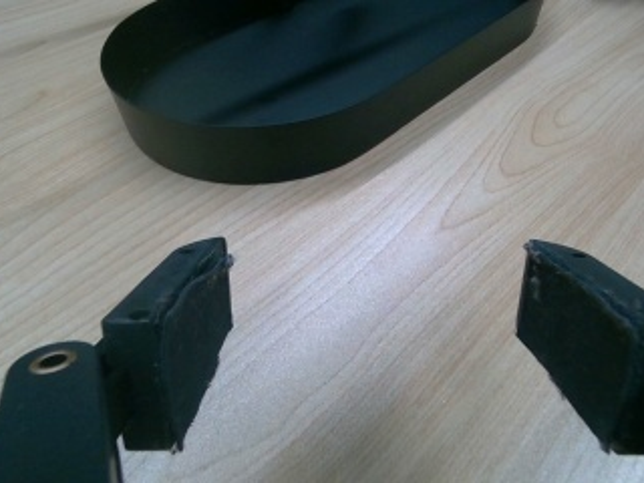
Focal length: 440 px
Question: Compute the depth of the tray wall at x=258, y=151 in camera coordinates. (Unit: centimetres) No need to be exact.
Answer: About 18 cm.

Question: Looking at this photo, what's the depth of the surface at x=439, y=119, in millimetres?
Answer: 222 mm or so.

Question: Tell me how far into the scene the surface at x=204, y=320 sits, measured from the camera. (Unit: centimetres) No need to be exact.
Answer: I'd estimate 9 cm.

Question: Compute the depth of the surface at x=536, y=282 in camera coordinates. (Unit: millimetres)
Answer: 90 mm.

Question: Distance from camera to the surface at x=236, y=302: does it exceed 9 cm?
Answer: yes

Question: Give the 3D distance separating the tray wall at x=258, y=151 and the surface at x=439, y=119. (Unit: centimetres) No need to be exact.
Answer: 10 cm or so.

